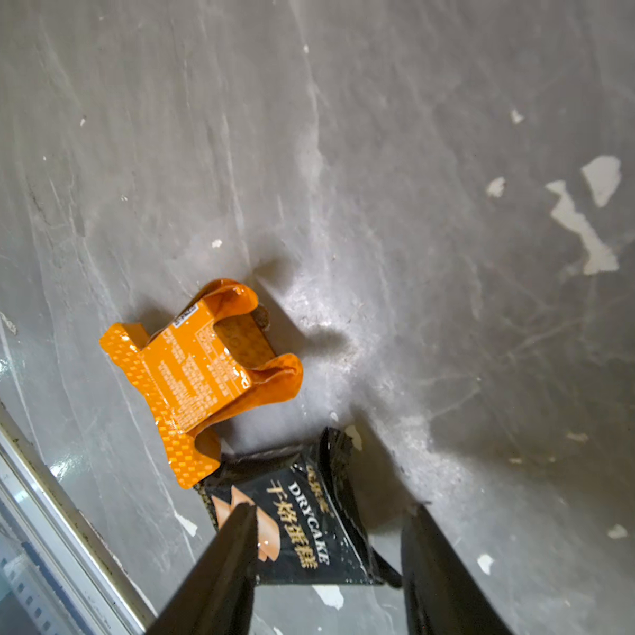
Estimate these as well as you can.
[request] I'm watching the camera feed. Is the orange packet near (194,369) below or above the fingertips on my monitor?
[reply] Above.
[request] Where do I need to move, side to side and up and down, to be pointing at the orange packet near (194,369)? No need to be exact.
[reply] Left by 4 cm, then up by 2 cm.
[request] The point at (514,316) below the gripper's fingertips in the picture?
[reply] No.
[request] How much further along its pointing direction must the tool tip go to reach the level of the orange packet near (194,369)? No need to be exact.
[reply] 4 cm.
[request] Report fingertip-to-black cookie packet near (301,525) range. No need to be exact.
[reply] 3 cm.
